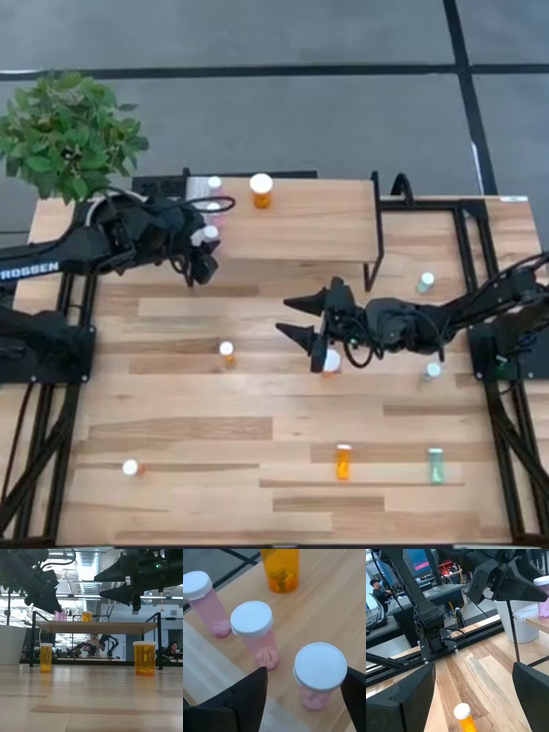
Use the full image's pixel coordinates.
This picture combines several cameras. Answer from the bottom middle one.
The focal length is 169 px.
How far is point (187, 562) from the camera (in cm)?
209.4
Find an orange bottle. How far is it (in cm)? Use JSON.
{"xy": [281, 570], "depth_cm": 18.0}
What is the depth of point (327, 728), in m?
0.125
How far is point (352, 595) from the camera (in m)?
0.194
